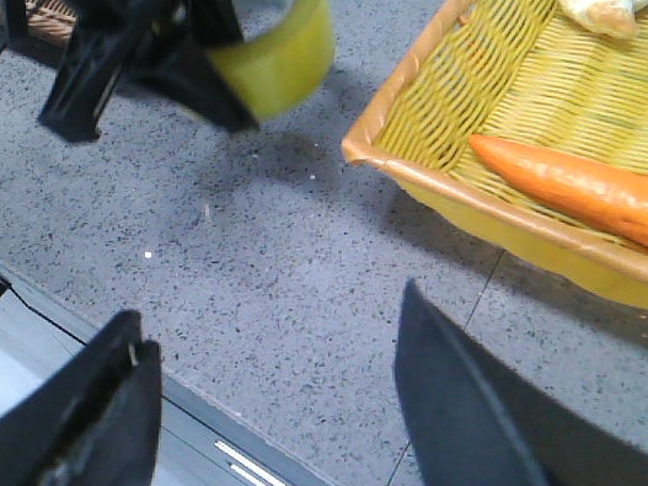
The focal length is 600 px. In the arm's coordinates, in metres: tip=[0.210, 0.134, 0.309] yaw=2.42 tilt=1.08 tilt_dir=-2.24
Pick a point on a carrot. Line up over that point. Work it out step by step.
Carrot: at (611, 198)
Spot straight below the gripper: below the image
Offset right in the image ≈ 0.152 m
Offset up in the image ≈ 0.138 m
Image right, in the arm's axes = (cos(yaw), sin(yaw)) = (cos(2.42), sin(2.42)) = (-0.751, 0.661)
Image up, in the arm's axes = (-sin(yaw), cos(yaw)) = (-0.661, -0.751)
Move = offset right × image right + offset up × image up = 0.152 × (-0.751, 0.661) + 0.138 × (-0.661, -0.751) = (-0.205, -0.003) m
New position = tip + move = (0.210, 0.134) + (-0.205, -0.003) = (0.005, 0.131) m
Length of the move = √((-0.205)² + (-0.003)²) = 0.205 m
Lined up before moving (within 0.02 m)? 0.205 ≥ 0.02, so no
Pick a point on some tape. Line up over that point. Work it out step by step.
Tape: at (278, 68)
Spot straight below the gripper: below the image
Offset right in the image ≈ -0.004 m
Offset up in the image ≈ 0.200 m
Image right, in the arm's axes = (cos(yaw), sin(yaw)) = (cos(2.42), sin(2.42)) = (-0.751, 0.661)
Image up, in the arm's axes = (-sin(yaw), cos(yaw)) = (-0.661, -0.751)
Move = offset right × image right + offset up × image up = -0.004 × (-0.751, 0.661) + 0.200 × (-0.661, -0.751) = (-0.129, -0.153) m
New position = tip + move = (0.210, 0.134) + (-0.129, -0.153) = (0.081, -0.019) m
Length of the move = √((-0.129)² + (-0.153)²) = 0.200 m
Lined up before moving (within 0.02 m)? 0.200 ≥ 0.02, so no
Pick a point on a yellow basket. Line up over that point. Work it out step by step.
Yellow basket: at (499, 65)
Spot straight below the gripper: below the image
Offset right in the image ≈ 0.134 m
Offset up in the image ≈ 0.264 m
Image right, in the arm's axes = (cos(yaw), sin(yaw)) = (cos(2.42), sin(2.42)) = (-0.751, 0.661)
Image up, in the arm's axes = (-sin(yaw), cos(yaw)) = (-0.661, -0.751)
Move = offset right × image right + offset up × image up = 0.134 × (-0.751, 0.661) + 0.264 × (-0.661, -0.751) = (-0.275, -0.110) m
New position = tip + move = (0.210, 0.134) + (-0.275, -0.110) = (-0.065, 0.024) m
Length of the move = √((-0.275)² + (-0.110)²) = 0.296 m
Lined up before moving (within 0.02 m)? 0.296 ≥ 0.02, so no
